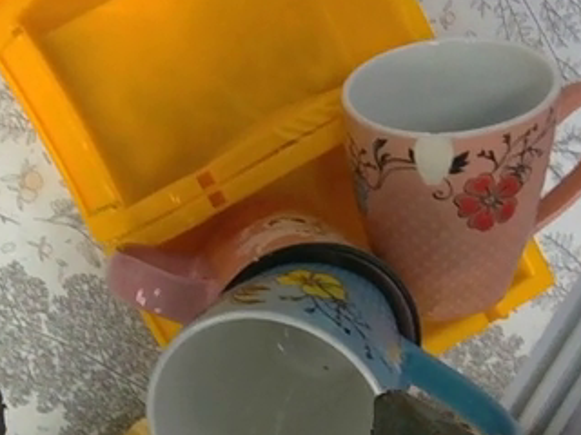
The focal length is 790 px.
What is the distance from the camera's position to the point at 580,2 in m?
0.479

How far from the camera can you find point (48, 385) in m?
0.405

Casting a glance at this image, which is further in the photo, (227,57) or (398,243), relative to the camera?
(227,57)

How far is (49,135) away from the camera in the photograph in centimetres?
37.9

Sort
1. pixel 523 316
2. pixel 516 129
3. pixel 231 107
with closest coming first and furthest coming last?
pixel 516 129
pixel 231 107
pixel 523 316

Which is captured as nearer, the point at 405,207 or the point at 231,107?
the point at 405,207

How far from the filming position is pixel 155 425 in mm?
252

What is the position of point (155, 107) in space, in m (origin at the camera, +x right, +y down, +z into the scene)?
(-0.072, -0.058, 0.418)

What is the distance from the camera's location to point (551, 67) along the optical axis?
1.043ft

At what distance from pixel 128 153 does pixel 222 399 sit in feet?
0.599

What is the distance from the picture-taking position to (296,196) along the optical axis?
1.232ft

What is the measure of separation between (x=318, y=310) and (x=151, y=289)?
9.2cm

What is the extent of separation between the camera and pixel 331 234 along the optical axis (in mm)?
323

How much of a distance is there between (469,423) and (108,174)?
200 millimetres

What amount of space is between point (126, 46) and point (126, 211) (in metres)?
0.100

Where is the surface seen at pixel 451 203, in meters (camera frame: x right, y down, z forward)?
(0.058, -0.004, 0.304)

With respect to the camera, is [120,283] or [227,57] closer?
[120,283]

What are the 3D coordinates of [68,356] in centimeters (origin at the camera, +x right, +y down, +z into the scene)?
(-12.0, 7.4, 40.7)

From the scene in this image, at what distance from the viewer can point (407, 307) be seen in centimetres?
31.3

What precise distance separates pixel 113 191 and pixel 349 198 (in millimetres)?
112

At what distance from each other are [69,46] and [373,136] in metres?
0.189

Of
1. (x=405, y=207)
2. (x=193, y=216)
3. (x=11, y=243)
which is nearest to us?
(x=405, y=207)

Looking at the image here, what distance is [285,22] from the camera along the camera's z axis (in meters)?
0.434
